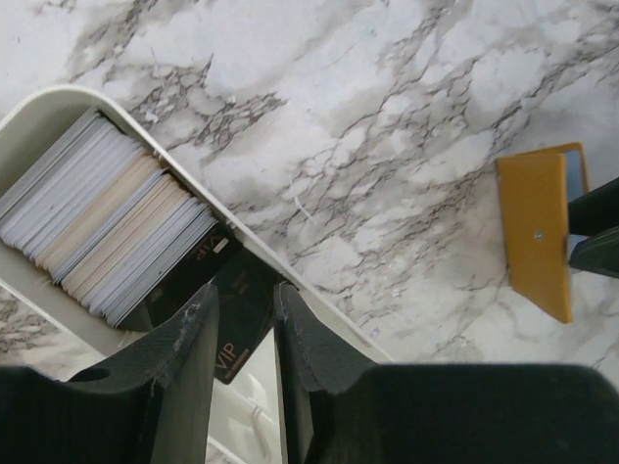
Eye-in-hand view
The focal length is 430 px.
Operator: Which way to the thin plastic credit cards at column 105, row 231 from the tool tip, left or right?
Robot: left
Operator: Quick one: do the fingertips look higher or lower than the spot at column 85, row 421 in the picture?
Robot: higher
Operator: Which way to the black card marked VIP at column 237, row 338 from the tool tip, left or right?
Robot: left
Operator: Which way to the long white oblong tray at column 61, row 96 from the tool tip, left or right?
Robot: left
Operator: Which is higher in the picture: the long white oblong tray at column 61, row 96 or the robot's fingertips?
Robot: the long white oblong tray at column 61, row 96
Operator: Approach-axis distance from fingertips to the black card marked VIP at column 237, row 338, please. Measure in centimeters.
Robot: ~5.6 cm
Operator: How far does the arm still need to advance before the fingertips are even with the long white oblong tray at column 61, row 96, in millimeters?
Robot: ~103 mm
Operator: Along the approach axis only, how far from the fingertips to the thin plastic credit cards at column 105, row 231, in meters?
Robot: ~0.072 m
